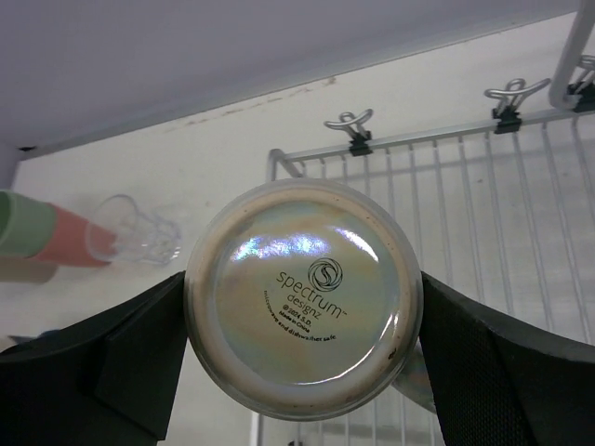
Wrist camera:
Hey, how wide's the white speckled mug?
79mm
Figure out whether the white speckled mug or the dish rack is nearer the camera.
the white speckled mug
